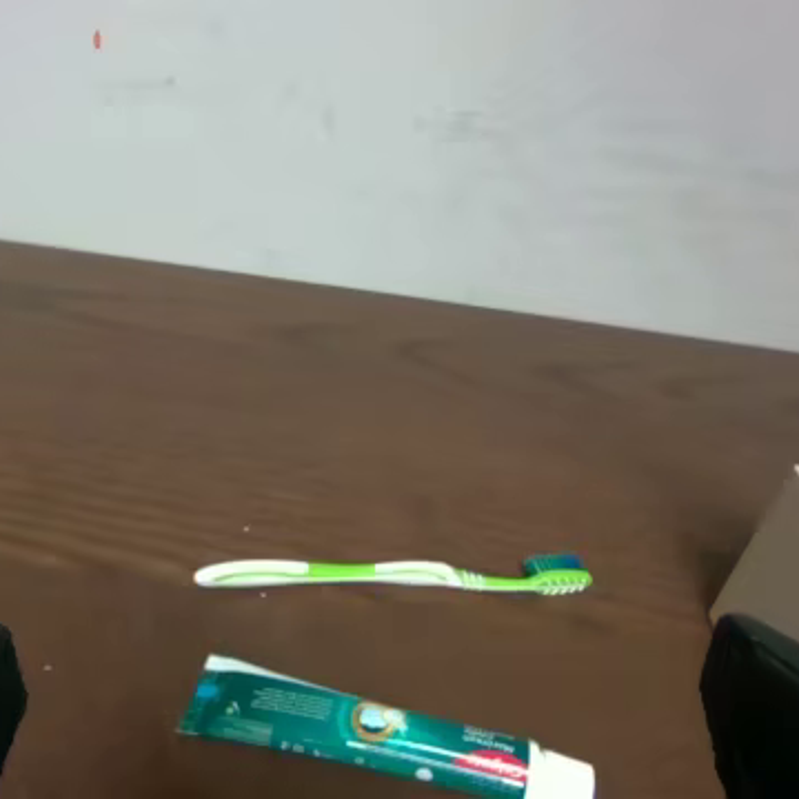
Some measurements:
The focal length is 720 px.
Prompt: how much to nudge the hand left or right for the tube located at <258, 709>
(Unit: millimeters)
Response: 31 left

Prompt: Lateral offset, tool tip to the green toothbrush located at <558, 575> in millimeters?
Response: 103 right

Prompt: Camera frame question: should the TCP go up or down to point at the tube located at <258, 709>?
Response: down

Prompt: How much distance separates the camera from the green toothbrush in millimeters? Just the number.
Response: 349

